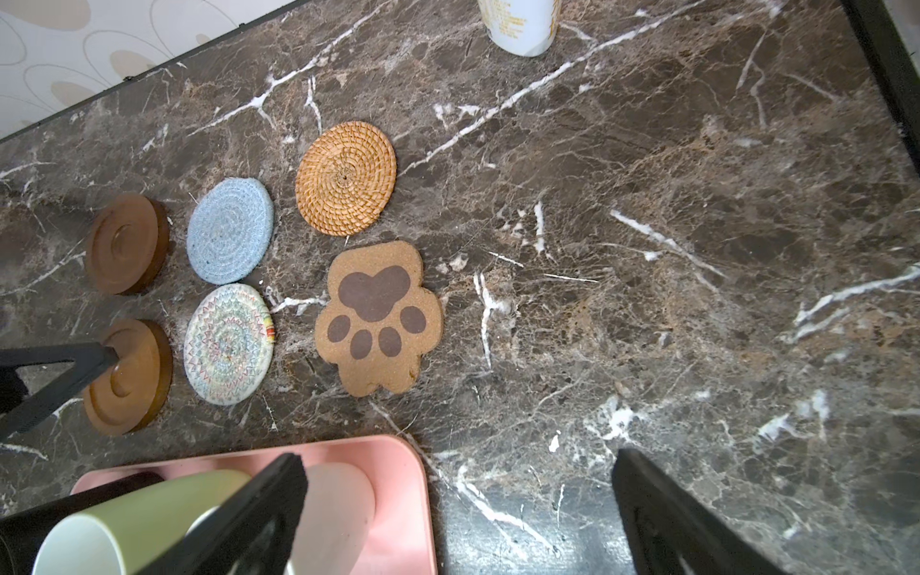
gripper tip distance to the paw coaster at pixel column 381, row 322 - 192 mm.
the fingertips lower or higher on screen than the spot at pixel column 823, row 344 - Lower.
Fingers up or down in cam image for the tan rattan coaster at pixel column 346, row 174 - Up.
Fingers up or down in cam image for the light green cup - Down.
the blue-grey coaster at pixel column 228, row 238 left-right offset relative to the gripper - Left: 238 mm.
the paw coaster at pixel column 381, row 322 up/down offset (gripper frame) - Down: 60 mm.
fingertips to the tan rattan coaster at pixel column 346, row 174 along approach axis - 255 mm.
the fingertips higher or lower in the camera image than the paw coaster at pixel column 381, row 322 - Lower.
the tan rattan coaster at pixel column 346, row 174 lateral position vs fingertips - Left: 109 mm.
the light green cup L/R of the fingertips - Left.
